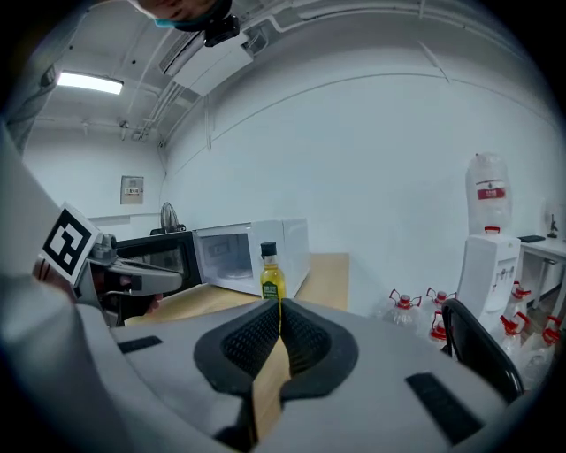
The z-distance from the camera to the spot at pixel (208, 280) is 50.9 cm.
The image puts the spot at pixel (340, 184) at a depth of 82.4 cm.
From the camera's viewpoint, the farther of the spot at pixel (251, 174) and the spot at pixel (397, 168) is the spot at pixel (251, 174).
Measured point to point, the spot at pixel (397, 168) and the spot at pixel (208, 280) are 120.4 cm apart.
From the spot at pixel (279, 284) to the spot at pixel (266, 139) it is 120.1 cm.
